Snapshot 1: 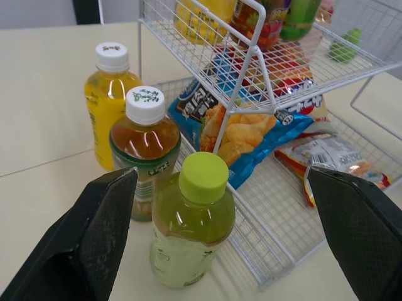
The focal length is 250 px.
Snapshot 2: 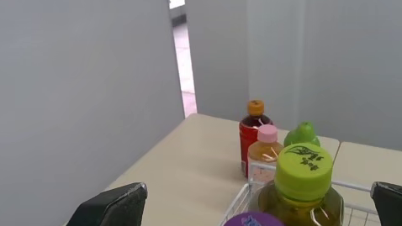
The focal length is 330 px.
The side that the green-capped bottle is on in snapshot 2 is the right.
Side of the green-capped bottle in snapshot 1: right.
